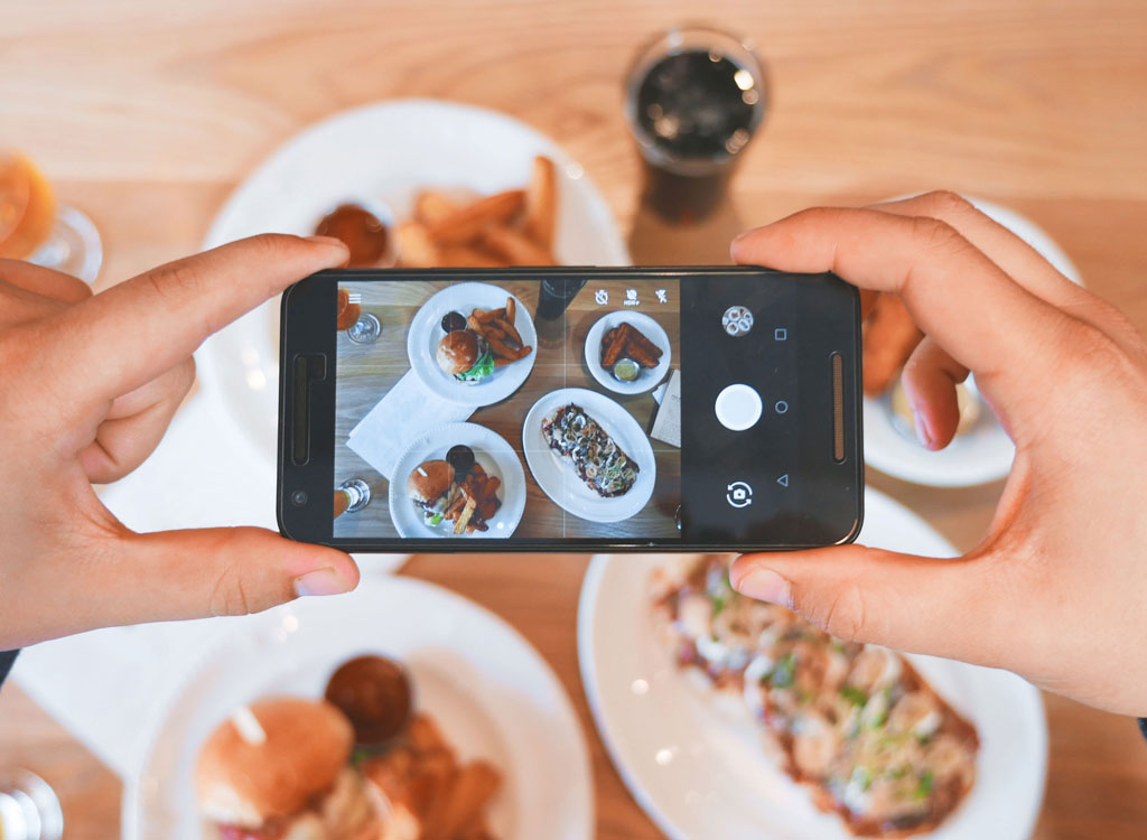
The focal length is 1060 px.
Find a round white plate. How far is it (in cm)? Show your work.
Location: (389, 178)
Opposite edges: (196, 354), (533, 130)
Size in the image = sqrt((533 - 196)^2 + (354 - 130)^2) = 405 px
Real size ≈ 23.7 cm
Distance from the camera = focal length * real size / size in the image = 1060 * 23.7 / 405 = 62.0 cm
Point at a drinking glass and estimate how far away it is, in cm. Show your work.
Location: (691, 115)
Opposite edges: (678, 222), (706, 29)
Size in the image = sqrt((706 - 678)^2 + (222 - 29)^2) = 195 px
Real size ≈ 11.4 cm
Distance from the camera = focal length * real size / size in the image = 1060 * 11.4 / 195 = 62.0 cm
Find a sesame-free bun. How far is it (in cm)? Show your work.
Location: (272, 762)
Opposite edges: (198, 802), (346, 719)
Size in the image = sqrt((346 - 198)^2 + (802 - 719)^2) = 170 px
Real size ≈ 9.5 cm
Distance from the camera = focal length * real size / size in the image = 1060 * 9.5 / 170 = 59.2 cm
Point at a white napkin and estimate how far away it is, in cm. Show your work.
Location: (162, 652)
Opposite edges: (81, 738), (235, 425)
Size in the image = sqrt((235 - 81)^2 + (738 - 425)^2) = 349 px
Real size ≈ 20.8 cm
Distance from the camera = focal length * real size / size in the image = 1060 * 20.8 / 349 = 63.2 cm
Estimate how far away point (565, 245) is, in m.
0.616
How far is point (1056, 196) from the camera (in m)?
0.634
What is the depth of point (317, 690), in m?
0.634
